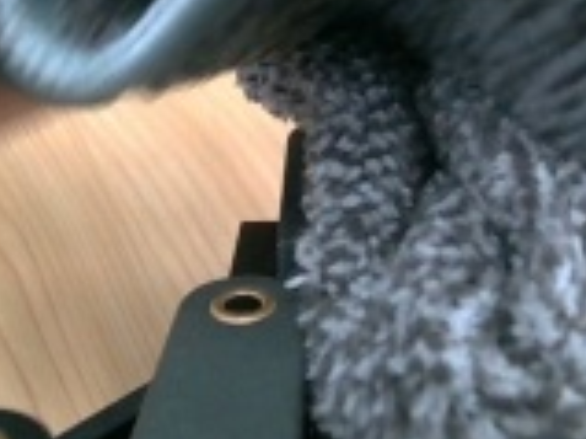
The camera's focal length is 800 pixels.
How much distance separates the camera from the spot at 230,415? Tell me briefly. Estimated at 2.5 in.
How far away from the viewer does the spot at 418,411 sit? Tell me briefly. Somewhere near 2.5 in.
How far away does the spot at 42,352 sit from the point where this was shot? Tell me briefly. The spot at 42,352 sits about 8.3 in away.
How far does the camera sit from the spot at 160,260? Tell me briefly. Somewhere near 8.8 in.
What's the distance from my viewpoint to the spot at 119,263? Tell me briefly. Depth: 8.8 in.
In this picture, how far from the camera is the spot at 164,274? Tell me briefly. Close to 8.6 in.
Depth to the spot at 167,437, please. Tell me briefly. Roughly 2.4 in.
how far between the spot at 164,274 and the spot at 119,263
Tell me briefly. About 0.5 in, straight-line.
